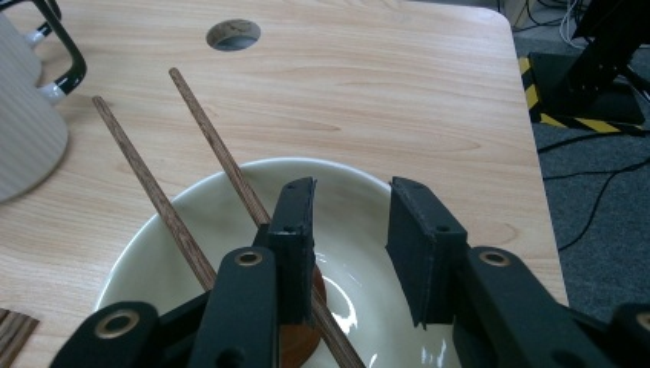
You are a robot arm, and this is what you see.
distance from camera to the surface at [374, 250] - 15.0 cm.
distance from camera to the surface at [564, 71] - 113.1 cm.
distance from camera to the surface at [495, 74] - 26.9 cm.
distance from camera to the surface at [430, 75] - 26.8 cm.
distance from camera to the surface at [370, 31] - 30.1 cm.
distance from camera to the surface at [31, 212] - 20.4 cm.
